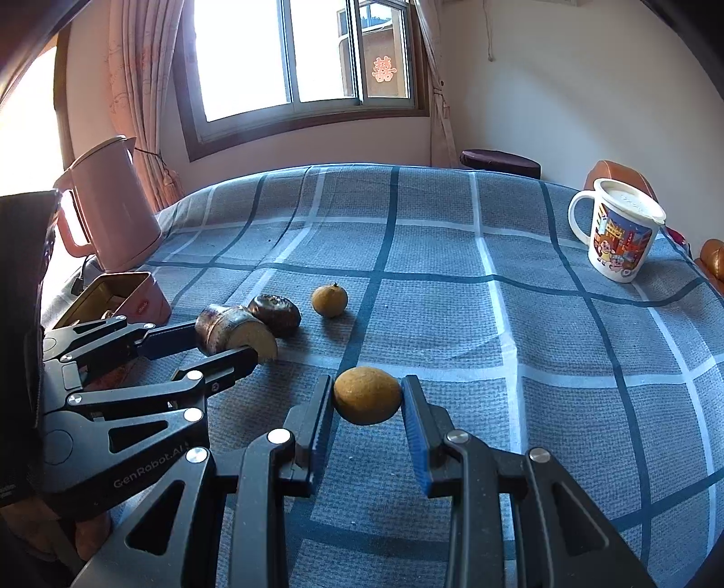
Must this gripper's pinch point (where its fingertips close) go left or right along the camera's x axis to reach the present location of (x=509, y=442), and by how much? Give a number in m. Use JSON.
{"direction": "right", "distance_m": 0.072}

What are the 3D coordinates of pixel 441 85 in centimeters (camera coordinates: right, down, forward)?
(61.7, -182.5, 162.8)

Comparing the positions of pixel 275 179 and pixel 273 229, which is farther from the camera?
pixel 275 179

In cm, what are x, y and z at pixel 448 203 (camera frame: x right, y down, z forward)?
(10.2, -13.3, 31.3)

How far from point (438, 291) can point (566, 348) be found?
0.378ft

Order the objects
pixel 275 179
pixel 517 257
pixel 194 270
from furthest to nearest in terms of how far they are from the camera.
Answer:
pixel 275 179 > pixel 194 270 > pixel 517 257

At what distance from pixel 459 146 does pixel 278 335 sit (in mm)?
2581

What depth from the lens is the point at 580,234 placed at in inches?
10.20

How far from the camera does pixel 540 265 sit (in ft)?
0.816

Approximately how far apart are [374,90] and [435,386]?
2.087 metres

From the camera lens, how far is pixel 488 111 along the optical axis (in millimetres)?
1711

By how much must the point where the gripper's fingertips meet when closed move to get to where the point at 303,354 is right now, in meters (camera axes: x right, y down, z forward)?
(-0.043, -0.007, 0.057)

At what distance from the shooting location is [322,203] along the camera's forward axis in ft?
1.145

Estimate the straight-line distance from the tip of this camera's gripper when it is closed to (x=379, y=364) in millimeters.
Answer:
47

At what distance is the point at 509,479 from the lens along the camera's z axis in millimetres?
60

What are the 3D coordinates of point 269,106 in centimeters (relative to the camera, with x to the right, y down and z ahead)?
(-47.7, -102.7, 105.1)

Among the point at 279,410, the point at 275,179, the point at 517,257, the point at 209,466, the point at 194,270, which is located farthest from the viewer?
the point at 275,179

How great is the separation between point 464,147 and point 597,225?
2.378m

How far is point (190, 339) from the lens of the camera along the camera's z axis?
15.1cm

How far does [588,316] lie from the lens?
0.609 feet

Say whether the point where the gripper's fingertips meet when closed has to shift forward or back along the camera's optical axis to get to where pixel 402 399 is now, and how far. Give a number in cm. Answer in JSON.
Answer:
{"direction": "back", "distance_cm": 1.8}

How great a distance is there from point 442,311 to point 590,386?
0.128 m

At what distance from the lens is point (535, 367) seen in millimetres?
153

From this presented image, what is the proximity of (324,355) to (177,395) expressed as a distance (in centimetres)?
10.4

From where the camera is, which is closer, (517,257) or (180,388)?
(180,388)

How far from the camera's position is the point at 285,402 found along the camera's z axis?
15.7 cm
